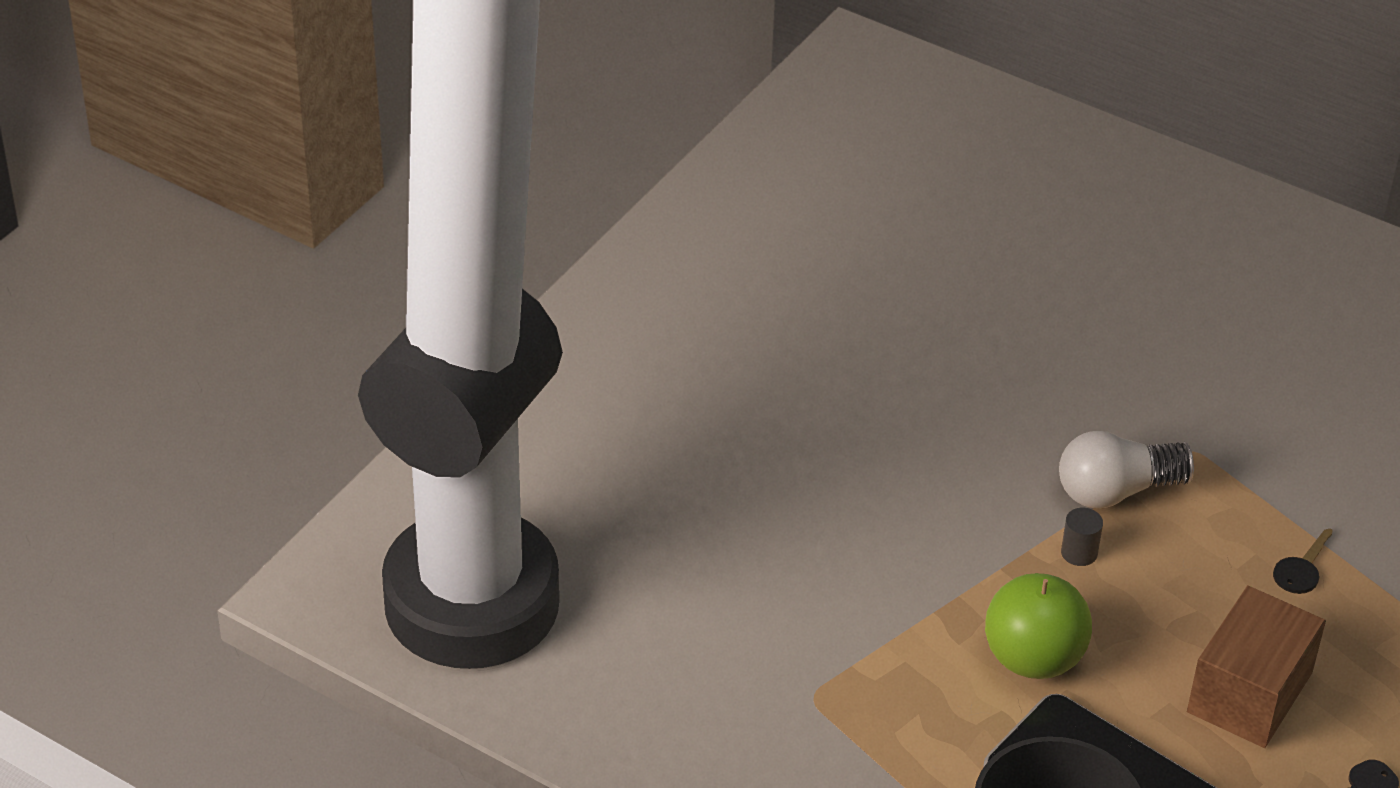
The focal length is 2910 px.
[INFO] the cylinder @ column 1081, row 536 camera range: 1.69 m
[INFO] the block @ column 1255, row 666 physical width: 0.06 m
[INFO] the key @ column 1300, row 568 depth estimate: 1.70 m
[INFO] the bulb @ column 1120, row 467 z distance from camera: 1.71 m
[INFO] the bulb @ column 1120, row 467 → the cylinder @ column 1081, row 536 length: 0.05 m
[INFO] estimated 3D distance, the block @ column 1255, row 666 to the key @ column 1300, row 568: 0.13 m
